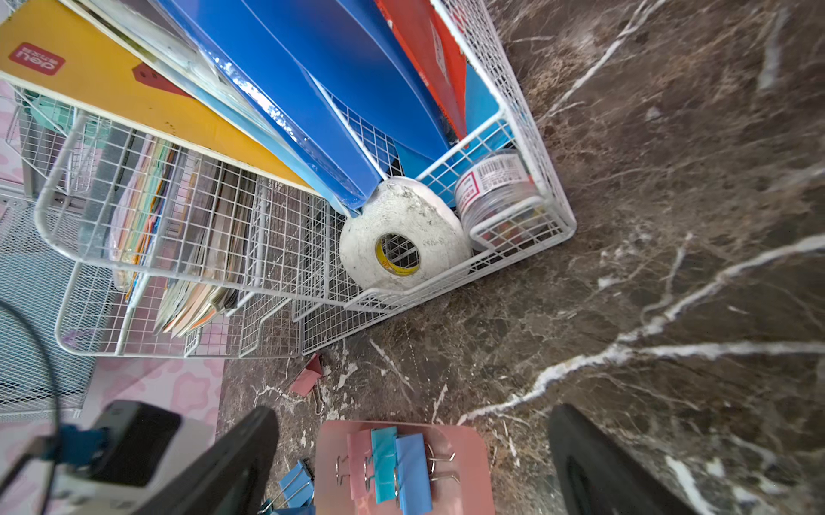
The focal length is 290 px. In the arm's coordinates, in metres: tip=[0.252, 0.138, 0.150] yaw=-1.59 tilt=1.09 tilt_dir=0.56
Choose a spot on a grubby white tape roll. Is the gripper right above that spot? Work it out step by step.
Grubby white tape roll: pixel (425, 243)
Spot straight below the gripper: (567, 403)
Offset right in the picture ≈ -0.065 m
Offset up in the picture ≈ 0.105 m
Picture right, in the arm's axes = (cos(yaw), sin(yaw)) = (cos(-1.59), sin(-1.59)) = (-0.019, -1.000)
Picture up, in the arm's axes = (-sin(yaw), cos(yaw)) = (1.000, -0.019)
Move = offset right · picture right + offset up · picture up = -0.065 · (-0.019, -1.000) + 0.105 · (1.000, -0.019) = (0.106, 0.063) m
Target = tip + move = (0.252, 0.138) + (0.106, 0.063) = (0.358, 0.201) m
Length of the move = √(0.106² + 0.063²) = 0.123 m
Lined up (within 0.02 m)? 0.123 ≥ 0.02, so no
